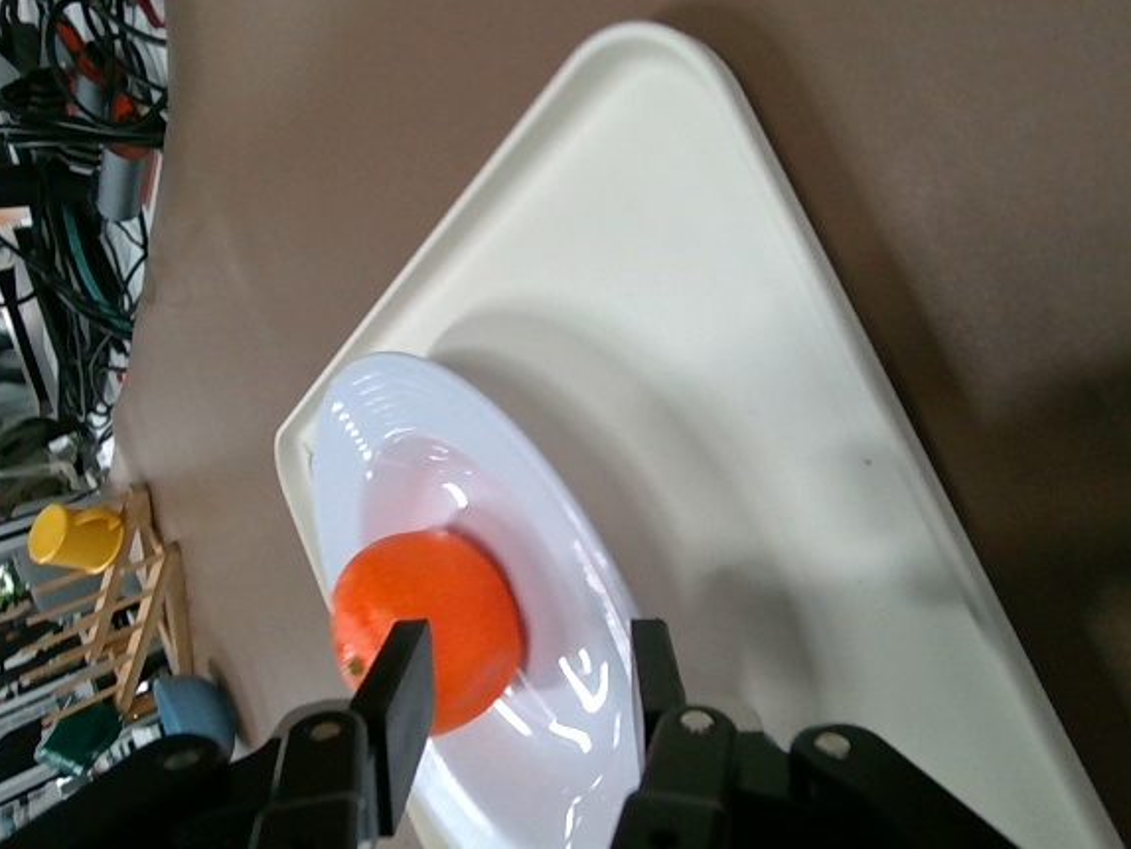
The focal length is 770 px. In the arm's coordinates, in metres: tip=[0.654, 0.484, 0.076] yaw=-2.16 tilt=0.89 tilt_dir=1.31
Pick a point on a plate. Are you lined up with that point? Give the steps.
Plate: pixel (413, 449)
Spot straight below the gripper: (726, 541)
Offset right in the picture ≈ -0.120 m
Offset up in the picture ≈ -0.008 m (measured parallel to the ground, though from here the point appears above the landing spot)
Picture right, in the arm's axes = (cos(yaw), sin(yaw)) = (cos(-2.16), sin(-2.16)) = (-0.556, -0.831)
Picture up, in the arm's axes = (-sin(yaw), cos(yaw)) = (0.831, -0.556)
Move = offset right × picture right + offset up × picture up = -0.120 × (-0.556, -0.831) + (-0.008) × (0.831, -0.556) = (0.060, 0.104) m
New position = tip + move = (0.654, 0.484) + (0.060, 0.104) = (0.714, 0.588) m
Distance to move = √(0.060² + 0.104²) = 0.120 m
Lined up (within 0.02 m)? 0.120 ≥ 0.02, so no
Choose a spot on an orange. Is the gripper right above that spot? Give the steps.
Orange: pixel (423, 573)
Spot straight below the gripper: (726, 541)
Offset right in the picture ≈ -0.094 m
Offset up in the picture ≈ -0.040 m
Picture right, in the arm's axes = (cos(yaw), sin(yaw)) = (cos(-2.16), sin(-2.16)) = (-0.556, -0.831)
Picture up, in the arm's axes = (-sin(yaw), cos(yaw)) = (0.831, -0.556)
Move = offset right × picture right + offset up × picture up = -0.094 × (-0.556, -0.831) + (-0.040) × (0.831, -0.556) = (0.019, 0.100) m
New position = tip + move = (0.654, 0.484) + (0.019, 0.100) = (0.673, 0.584) m
Distance to move = √(0.019² + 0.100²) = 0.102 m
Lined up (within 0.02 m)? 0.102 ≥ 0.02, so no
